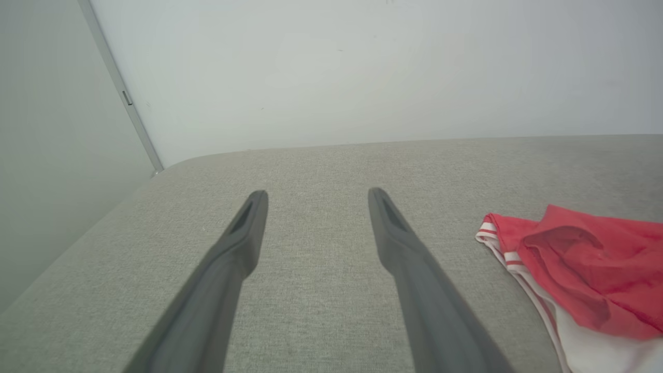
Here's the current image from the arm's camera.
Is the camera closer to the shirt at column 585, row 269 than to the surface at column 422, row 66?
(A) Yes
(B) No
Answer: (A) Yes
How far would I have to move to get from the shirt at column 585, row 269 to the surface at column 559, row 103 in a straight line?
(A) 105.4 centimeters
(B) 61.7 centimeters
Answer: (B) 61.7 centimeters
distance from camera to the surface at column 105, row 263?
(A) 27.2 centimeters
(B) 2.9 centimeters
(C) 12.9 centimeters
(D) 6.1 centimeters
Answer: (A) 27.2 centimeters
Is the surface at column 482, row 183 or is the surface at column 196, row 138 the farther one from the camera?
(A) the surface at column 482, row 183
(B) the surface at column 196, row 138
Answer: (B) the surface at column 196, row 138
Of the two, the surface at column 606, row 185 and the surface at column 559, row 103, which is closest to the camera?
(A) the surface at column 606, row 185
(B) the surface at column 559, row 103
Answer: (A) the surface at column 606, row 185
What's the camera depth reading for the surface at column 113, row 152?
(A) 27.6 centimeters
(B) 59.5 centimeters
(C) 12.8 centimeters
Answer: (B) 59.5 centimeters
What distance is there between the surface at column 113, row 152 and the surface at column 196, row 138?
(A) 19.2 centimeters
(B) 28.0 centimeters
Answer: (A) 19.2 centimeters
